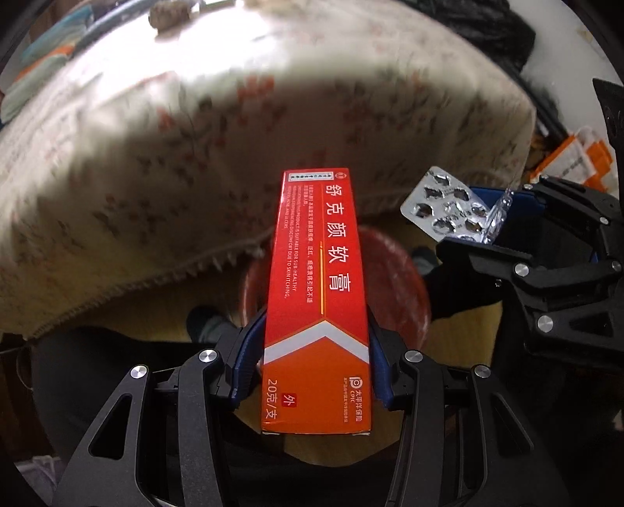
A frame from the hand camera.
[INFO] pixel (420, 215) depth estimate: 12 centimeters
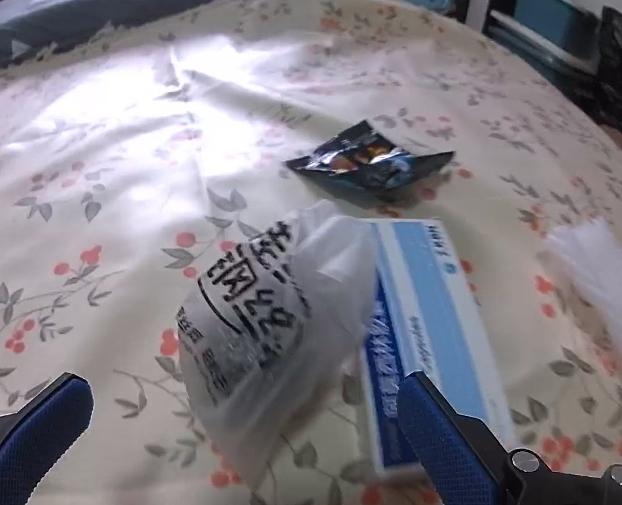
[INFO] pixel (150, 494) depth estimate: 13 centimeters
